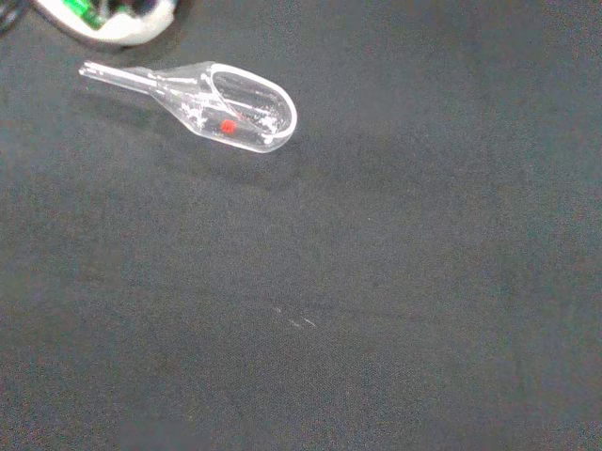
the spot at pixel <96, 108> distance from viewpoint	28.8 cm
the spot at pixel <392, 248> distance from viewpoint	28.3 cm
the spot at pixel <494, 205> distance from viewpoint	31.1 cm
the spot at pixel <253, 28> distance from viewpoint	34.2 cm
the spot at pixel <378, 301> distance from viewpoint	26.6 cm
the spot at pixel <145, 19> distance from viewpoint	31.2 cm
